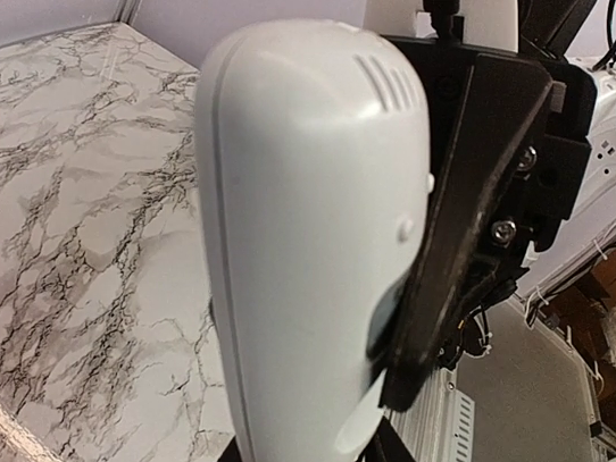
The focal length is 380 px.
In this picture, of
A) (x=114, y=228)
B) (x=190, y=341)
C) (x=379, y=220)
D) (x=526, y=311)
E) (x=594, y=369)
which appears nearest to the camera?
(x=379, y=220)

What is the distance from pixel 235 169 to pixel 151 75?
2.018 ft

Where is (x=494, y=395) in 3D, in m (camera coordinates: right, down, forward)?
(0.263, 0.231, 0.463)

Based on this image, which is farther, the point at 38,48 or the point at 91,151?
the point at 38,48

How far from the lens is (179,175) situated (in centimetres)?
43.3

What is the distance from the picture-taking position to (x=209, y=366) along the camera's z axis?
0.991 ft

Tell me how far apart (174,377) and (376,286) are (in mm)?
283

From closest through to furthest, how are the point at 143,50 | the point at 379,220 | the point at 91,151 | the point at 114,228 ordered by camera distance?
the point at 379,220, the point at 114,228, the point at 91,151, the point at 143,50

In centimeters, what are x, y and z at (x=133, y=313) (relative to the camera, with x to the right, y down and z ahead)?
(-14.7, 6.9, 29.5)

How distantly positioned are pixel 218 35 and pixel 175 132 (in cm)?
27.5

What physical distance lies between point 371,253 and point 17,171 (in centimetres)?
40.7

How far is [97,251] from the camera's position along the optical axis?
0.31m

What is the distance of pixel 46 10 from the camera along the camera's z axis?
0.46 metres

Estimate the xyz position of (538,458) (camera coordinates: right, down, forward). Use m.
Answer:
(0.333, 0.328, 0.419)

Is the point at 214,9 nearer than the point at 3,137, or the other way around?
the point at 3,137

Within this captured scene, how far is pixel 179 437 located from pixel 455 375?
1.156 feet

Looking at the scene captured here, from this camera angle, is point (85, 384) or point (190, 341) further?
point (190, 341)

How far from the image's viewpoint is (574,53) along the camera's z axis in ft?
1.54

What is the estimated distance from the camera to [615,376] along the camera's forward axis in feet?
4.72

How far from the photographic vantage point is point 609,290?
174.4 cm

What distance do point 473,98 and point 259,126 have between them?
0.06 metres

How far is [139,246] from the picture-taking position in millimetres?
341

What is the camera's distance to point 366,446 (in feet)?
0.24
